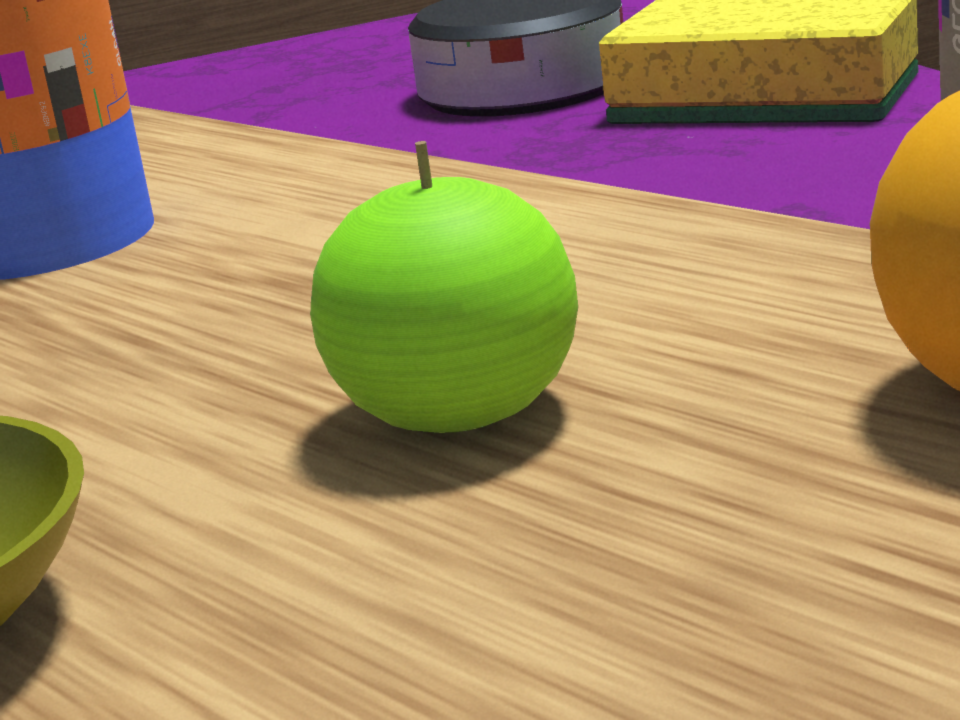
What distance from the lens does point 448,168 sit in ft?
1.912

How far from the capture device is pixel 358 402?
37.2cm

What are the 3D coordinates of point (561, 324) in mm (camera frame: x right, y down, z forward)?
(18, -8, 365)

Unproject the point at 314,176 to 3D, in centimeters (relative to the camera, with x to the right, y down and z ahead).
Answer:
(-5.9, -6.5, 59.5)

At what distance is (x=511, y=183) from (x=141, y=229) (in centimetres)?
12.3

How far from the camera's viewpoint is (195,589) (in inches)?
13.00

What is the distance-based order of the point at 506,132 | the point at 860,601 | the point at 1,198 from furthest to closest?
the point at 506,132, the point at 1,198, the point at 860,601

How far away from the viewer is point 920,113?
573mm

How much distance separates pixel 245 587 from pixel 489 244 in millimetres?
88

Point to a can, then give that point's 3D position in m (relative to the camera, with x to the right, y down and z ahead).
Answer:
(510, 54), at (0.011, -0.114, 0.627)

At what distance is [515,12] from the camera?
644mm

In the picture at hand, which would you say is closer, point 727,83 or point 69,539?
point 69,539

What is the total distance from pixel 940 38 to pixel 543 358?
17.4 centimetres

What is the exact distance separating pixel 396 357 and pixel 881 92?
27.7 centimetres

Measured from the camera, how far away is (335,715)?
0.931 feet

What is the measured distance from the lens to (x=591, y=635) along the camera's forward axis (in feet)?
0.973

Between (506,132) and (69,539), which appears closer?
(69,539)

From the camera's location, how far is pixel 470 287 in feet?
1.150
